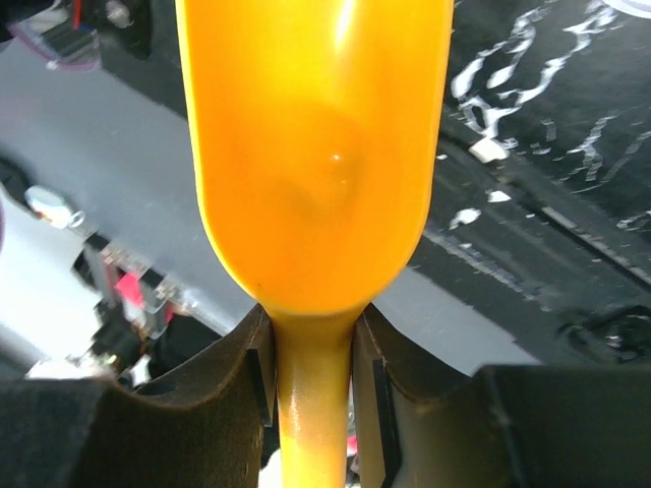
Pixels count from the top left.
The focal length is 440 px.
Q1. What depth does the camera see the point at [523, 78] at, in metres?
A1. roughly 0.235 m

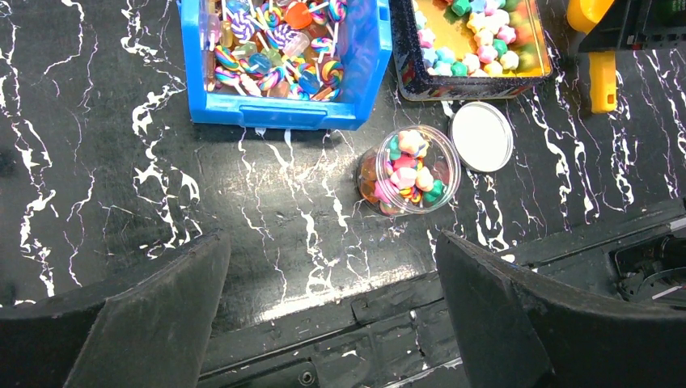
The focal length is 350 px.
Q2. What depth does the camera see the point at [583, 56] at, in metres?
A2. roughly 0.496 m

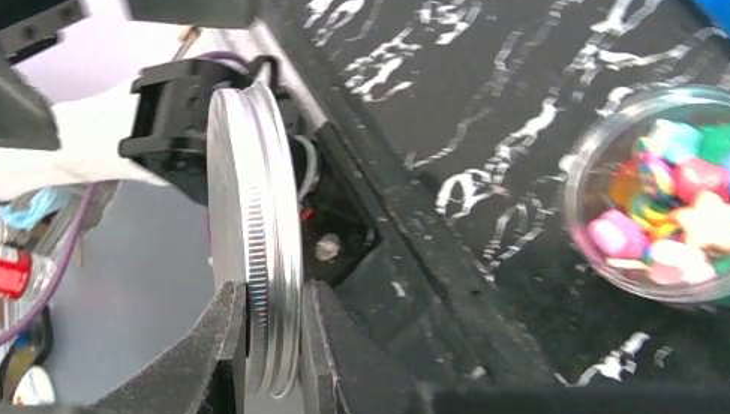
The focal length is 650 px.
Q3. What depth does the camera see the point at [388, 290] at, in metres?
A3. roughly 0.423 m

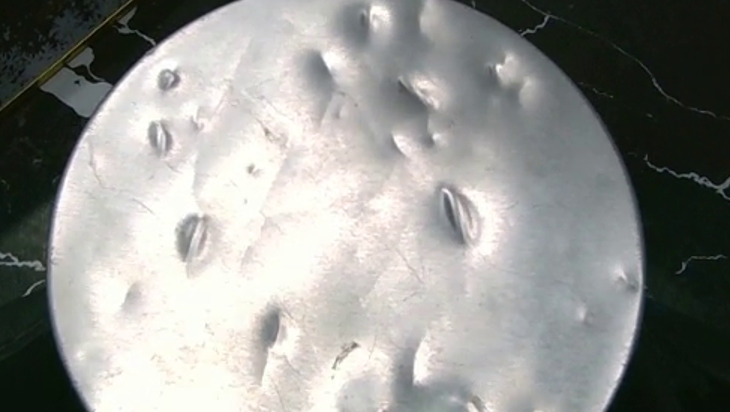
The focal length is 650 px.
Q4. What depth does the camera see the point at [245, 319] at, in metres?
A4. roughly 0.082 m

